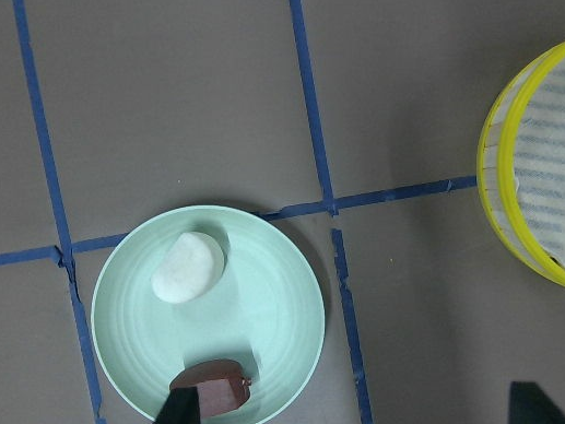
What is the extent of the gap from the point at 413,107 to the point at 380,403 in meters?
0.27

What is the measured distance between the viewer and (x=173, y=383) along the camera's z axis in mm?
433

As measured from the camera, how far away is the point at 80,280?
18.57 inches

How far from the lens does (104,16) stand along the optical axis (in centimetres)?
45.8

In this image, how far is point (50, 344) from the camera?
1.563 ft

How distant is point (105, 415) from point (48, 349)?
81 millimetres

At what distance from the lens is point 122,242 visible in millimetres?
435

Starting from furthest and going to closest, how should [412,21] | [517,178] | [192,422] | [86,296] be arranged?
[86,296], [412,21], [517,178], [192,422]

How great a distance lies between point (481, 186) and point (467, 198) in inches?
0.66

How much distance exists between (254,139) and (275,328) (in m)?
0.17

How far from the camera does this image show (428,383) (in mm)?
449

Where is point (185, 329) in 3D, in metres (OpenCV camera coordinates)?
(-0.088, 0.106, 0.463)

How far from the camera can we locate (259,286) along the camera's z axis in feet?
1.49

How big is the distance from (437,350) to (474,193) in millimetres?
143

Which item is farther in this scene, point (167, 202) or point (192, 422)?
point (167, 202)

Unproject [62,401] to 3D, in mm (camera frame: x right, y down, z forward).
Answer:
(-203, 175, 478)

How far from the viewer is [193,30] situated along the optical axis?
0.45 meters

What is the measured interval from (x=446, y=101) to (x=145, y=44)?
0.880ft

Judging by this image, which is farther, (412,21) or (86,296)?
(86,296)

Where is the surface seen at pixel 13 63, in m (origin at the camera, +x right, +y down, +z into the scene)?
(-0.239, -0.132, 0.466)

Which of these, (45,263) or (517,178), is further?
(45,263)

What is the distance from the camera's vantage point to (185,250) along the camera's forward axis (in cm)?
42.2

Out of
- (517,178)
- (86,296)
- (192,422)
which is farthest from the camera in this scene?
(86,296)
